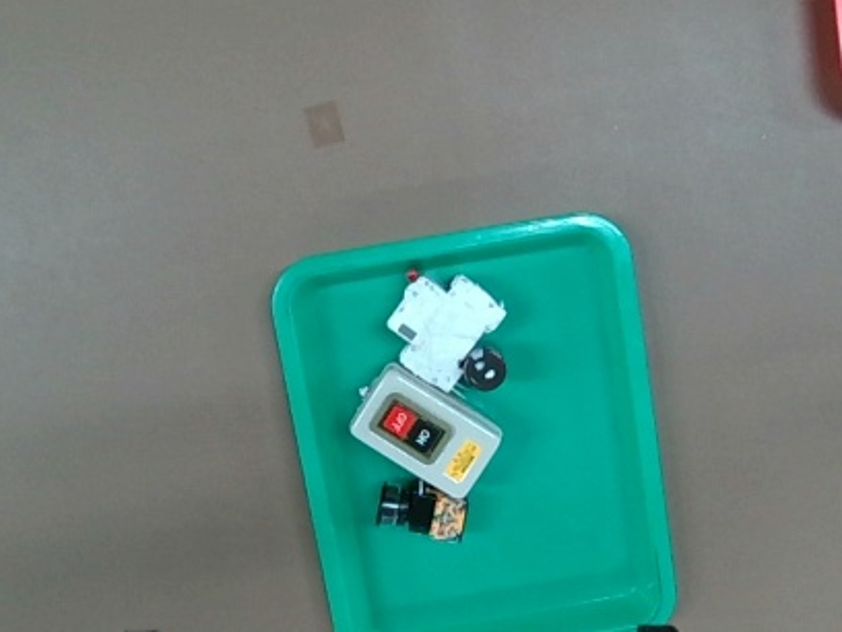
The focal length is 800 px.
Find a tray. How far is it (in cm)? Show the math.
Location: (560, 564)
Edges: (304, 476), (652, 418)
Size in the image = √((652 − 304)² + (476 − 418)²) = 353 px
Physical size ≈ 26.2 cm
Depth = focal length × physical size / size in the image = 800 × 26.2 / 353 = 59.4 cm
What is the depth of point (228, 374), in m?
0.611
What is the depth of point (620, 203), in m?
0.600
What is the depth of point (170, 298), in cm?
60.2
